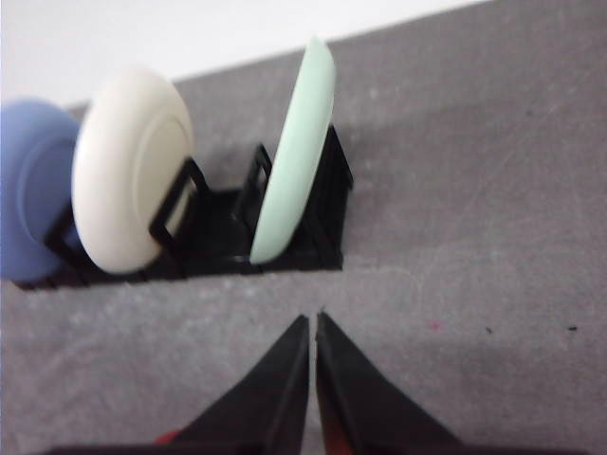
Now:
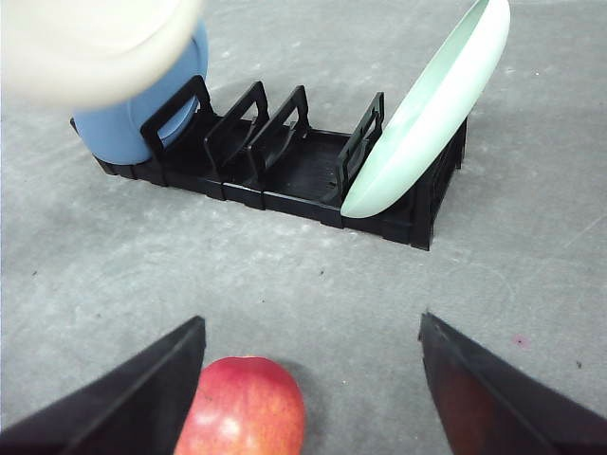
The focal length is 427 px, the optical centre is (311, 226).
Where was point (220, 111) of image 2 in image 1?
hidden
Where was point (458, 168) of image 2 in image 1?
[351, 188]
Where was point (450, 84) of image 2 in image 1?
[291, 125]
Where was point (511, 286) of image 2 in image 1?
[417, 279]
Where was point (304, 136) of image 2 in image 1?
[209, 200]
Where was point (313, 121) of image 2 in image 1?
[215, 185]
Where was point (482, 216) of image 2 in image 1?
[379, 225]
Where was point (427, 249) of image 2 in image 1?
[340, 269]
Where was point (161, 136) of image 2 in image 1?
[66, 240]
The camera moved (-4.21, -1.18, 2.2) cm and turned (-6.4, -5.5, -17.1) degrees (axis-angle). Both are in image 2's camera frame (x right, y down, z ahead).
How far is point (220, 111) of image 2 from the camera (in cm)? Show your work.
In image 1: hidden, so can't triangulate
Depth by eye ≈ 56.7 cm
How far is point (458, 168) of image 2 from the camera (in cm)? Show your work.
In image 1: (351, 188)
Lens distortion: small
With the camera's turn undone = (351, 188) rotated by (6.4, 5.5, 17.1) degrees = (410, 159)
Parallax in x = 410 - 458 = -48 px
Pixels from centre = 410 - 311 = 99 px
Depth = (focal length · move right - pixels from centre · move ahead) / parallax = (427 · (-4.21) - 99 · 2.2) / (-48) = (-1797.67 - 217.8) / (-48) = -2015.47 / (-48) = 42.0 cm
